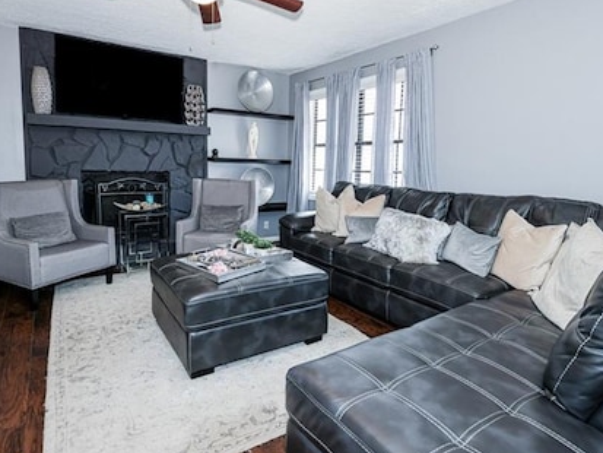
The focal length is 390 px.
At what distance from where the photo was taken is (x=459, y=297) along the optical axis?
2.40 meters

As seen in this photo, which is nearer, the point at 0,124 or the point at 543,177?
the point at 543,177

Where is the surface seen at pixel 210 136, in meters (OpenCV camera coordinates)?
(-1.23, -1.22, 5.19)

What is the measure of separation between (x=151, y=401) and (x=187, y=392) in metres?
0.18

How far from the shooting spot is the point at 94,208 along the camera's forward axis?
14.4 feet

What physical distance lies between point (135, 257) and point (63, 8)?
256 centimetres

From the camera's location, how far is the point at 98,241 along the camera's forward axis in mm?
3552

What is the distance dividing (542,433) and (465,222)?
83.7 inches

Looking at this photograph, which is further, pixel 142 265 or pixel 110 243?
pixel 142 265

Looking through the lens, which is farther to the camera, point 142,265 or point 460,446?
point 142,265

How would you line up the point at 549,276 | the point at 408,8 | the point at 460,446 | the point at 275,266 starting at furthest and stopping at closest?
the point at 408,8 > the point at 275,266 > the point at 549,276 > the point at 460,446

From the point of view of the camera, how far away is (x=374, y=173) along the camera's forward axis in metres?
4.23

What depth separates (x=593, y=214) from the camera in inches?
95.7

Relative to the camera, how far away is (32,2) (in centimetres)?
309

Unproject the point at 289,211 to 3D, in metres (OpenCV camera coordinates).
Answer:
(-0.17, -0.24, 5.66)

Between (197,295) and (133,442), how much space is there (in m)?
0.69

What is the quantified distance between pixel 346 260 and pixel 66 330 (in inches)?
81.5

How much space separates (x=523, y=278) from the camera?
7.90 feet

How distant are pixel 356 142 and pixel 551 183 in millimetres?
2132

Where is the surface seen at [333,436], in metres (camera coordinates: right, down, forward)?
(0.09, 0.61, 1.20)

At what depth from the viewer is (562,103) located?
279 cm

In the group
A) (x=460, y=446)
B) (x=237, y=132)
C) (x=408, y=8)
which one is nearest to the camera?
(x=460, y=446)

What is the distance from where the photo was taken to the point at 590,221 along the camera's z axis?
2219 mm
